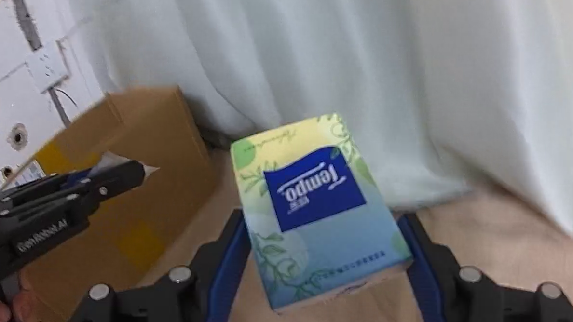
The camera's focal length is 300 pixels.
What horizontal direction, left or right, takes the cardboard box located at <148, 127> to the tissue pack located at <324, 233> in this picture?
Right.
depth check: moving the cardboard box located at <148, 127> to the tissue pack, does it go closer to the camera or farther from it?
Closer.
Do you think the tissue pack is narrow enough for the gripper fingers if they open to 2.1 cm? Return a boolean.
False
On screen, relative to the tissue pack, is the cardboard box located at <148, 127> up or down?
Up.
